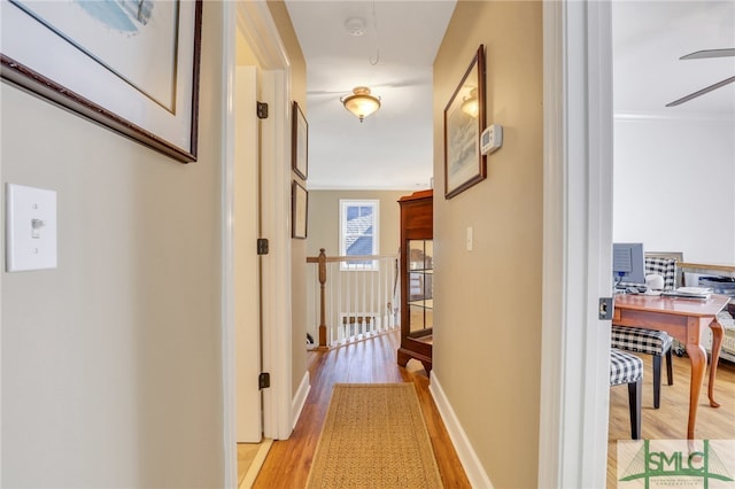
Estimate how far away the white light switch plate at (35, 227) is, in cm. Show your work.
Edges: (31, 186), (31, 270)
True size ≈ 11.8 cm
Size in the image = 270 − 186 = 84 px
Focal length ≈ 320 px
Distance = focal length × true size ÷ size in the image = 320 × 11.8 ÷ 84 = 45.0 cm
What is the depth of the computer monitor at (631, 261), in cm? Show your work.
Edges: (628, 243), (628, 284)
True size ≈ 32.9 cm
Size in the image = 284 − 243 = 41 px
Distance = focal length × true size ÷ size in the image = 320 × 32.9 ÷ 41 = 256.8 cm
